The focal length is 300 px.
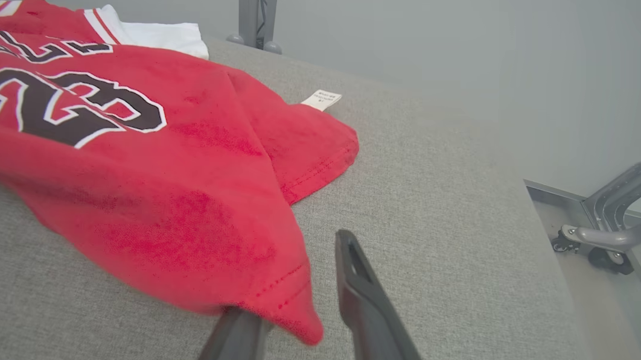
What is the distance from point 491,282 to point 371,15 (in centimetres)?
50.5

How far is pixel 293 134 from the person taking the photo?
0.211 metres

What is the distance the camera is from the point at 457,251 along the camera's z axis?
0.217 m

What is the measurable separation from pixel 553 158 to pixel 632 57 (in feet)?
0.814

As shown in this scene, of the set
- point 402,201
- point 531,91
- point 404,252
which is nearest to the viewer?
point 404,252

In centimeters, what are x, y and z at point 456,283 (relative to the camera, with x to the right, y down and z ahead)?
(9.0, 6.9, 19.8)

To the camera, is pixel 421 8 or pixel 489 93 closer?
pixel 421 8

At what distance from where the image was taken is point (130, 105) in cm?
16.9

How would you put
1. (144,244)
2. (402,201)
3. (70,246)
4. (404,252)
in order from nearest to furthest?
(144,244) < (70,246) < (404,252) < (402,201)

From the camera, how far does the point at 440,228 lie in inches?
8.94

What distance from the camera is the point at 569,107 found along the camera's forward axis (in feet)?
2.018

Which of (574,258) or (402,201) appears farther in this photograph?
(574,258)

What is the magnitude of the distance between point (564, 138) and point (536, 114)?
0.100m

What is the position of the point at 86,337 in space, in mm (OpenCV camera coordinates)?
(-111, 74, 129)

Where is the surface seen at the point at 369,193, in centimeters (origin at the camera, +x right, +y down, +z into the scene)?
(3.7, 1.1, 22.9)

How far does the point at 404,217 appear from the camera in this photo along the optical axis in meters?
0.223

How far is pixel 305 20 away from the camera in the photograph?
0.572 meters

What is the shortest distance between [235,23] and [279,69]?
0.333 metres

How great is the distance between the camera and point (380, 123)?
0.304m

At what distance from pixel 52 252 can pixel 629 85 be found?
859mm

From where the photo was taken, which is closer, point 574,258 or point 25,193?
point 25,193

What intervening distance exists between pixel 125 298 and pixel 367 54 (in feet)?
1.928

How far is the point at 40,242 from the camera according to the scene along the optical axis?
0.471 ft
